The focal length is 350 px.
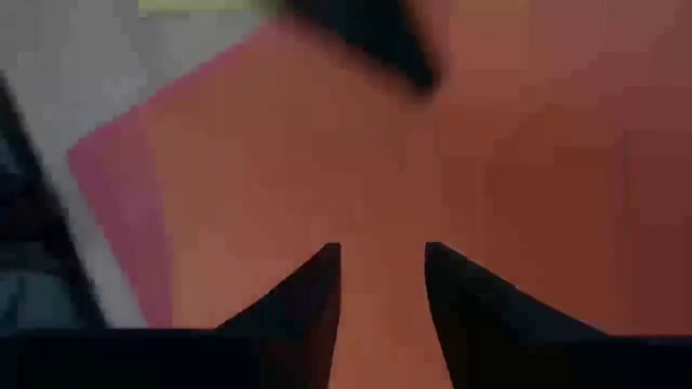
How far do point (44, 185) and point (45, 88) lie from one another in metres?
0.10

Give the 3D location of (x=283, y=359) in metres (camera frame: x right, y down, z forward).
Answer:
(-0.008, 0.021, 0.046)

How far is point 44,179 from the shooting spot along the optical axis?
0.30 metres

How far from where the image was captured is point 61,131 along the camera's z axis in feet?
1.03

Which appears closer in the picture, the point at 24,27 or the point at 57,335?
the point at 57,335

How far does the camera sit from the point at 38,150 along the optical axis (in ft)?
1.02

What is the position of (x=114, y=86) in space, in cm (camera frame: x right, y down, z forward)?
(-20.7, -9.7, 30.9)

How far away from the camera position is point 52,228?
293 mm

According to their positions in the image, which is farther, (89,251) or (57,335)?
(89,251)

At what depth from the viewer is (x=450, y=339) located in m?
0.08

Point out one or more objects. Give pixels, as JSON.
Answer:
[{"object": "orange sheet", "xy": [368, 151]}]

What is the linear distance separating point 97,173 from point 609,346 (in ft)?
1.16

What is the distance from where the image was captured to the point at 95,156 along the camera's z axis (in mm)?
299

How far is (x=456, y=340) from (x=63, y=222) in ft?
1.12

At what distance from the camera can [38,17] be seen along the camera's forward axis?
34.5 cm

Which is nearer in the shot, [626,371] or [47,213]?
[626,371]

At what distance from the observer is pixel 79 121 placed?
0.31 m

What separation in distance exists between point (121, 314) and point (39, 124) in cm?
19.7
